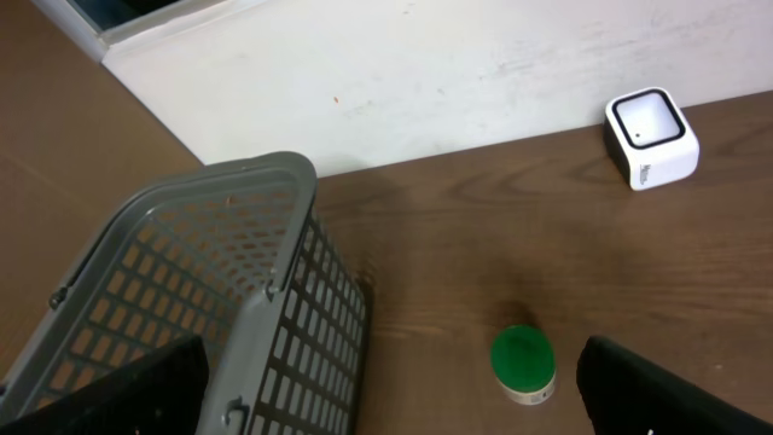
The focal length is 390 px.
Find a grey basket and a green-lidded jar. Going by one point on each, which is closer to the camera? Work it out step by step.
Grey basket: pixel (210, 261), depth ≈ 57.8 cm
Green-lidded jar: pixel (522, 351), depth ≈ 41.5 cm
Compare the depths: 41.5 < 57.8
Closer: green-lidded jar
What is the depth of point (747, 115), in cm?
57.2
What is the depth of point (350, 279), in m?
0.51
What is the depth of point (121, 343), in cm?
46.3
